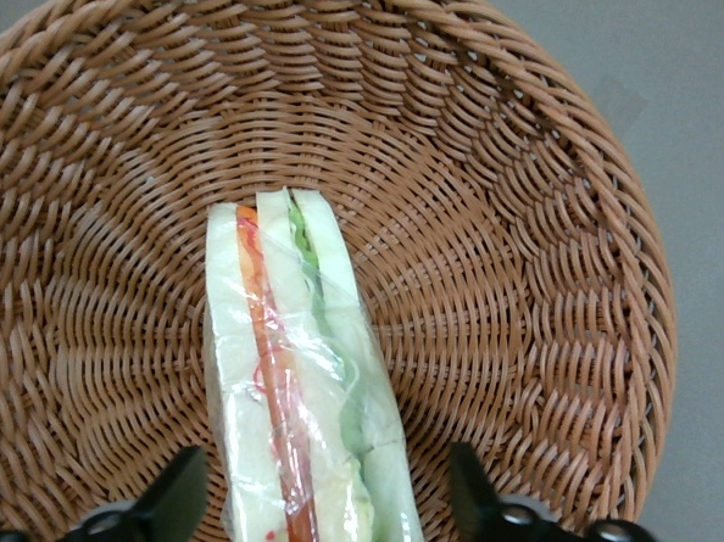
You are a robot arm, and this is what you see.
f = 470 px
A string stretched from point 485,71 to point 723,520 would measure 24cm.
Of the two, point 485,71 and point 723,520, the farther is point 723,520.
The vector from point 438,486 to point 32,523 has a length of 17cm.
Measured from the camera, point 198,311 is 21cm away.
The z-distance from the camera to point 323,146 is 21cm.
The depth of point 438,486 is 21cm.
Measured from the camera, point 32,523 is 19cm away.
